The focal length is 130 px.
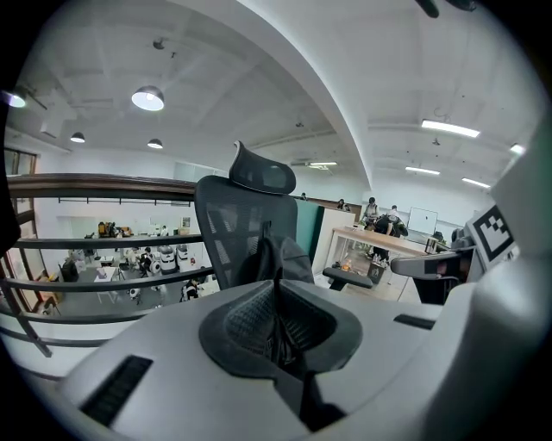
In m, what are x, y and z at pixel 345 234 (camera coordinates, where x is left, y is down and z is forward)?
(-0.808, 0.193, 1.378)

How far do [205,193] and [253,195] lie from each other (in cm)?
18.4

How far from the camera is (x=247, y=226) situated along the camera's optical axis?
1.360 ft

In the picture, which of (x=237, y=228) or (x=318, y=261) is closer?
(x=237, y=228)

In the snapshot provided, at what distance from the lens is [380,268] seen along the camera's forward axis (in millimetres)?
1546

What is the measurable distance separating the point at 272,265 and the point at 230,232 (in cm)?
15.5

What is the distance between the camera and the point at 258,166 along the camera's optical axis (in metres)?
0.47

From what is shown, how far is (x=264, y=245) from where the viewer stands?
1.375 ft

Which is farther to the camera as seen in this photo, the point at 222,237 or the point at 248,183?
the point at 248,183

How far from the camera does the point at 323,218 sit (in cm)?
114.3

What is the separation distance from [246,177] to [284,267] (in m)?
0.32

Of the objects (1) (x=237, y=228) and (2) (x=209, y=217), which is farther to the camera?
(1) (x=237, y=228)

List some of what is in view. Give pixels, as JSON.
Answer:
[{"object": "bag", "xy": [285, 259]}]

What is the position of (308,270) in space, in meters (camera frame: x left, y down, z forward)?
(-0.122, 0.194, 0.447)

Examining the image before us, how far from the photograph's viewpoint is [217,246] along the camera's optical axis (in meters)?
0.32

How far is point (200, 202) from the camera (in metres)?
0.29

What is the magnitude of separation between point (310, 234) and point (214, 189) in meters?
0.95

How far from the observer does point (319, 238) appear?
3.826 ft
